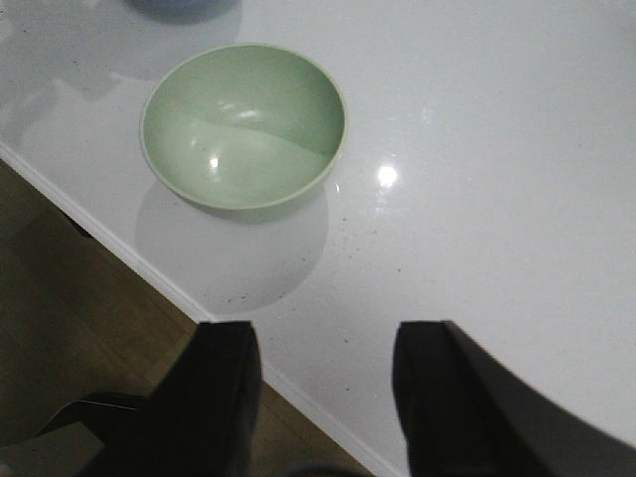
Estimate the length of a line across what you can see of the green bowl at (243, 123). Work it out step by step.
Actual span ≈ 12.7 cm
Edges: (141, 127), (344, 127)
Apparent span = 344 - 141 = 203 px
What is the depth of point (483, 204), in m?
0.361
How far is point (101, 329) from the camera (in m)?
1.159
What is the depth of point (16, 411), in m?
1.082
